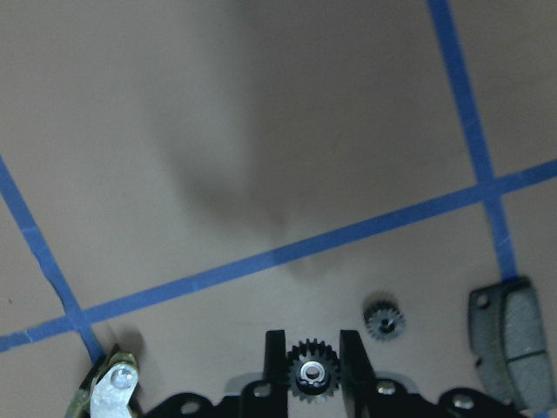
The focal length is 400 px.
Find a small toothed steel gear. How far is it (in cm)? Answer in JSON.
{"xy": [314, 365], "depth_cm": 15.4}
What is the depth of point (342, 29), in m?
0.20
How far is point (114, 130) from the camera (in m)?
0.21
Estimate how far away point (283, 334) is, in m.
0.15
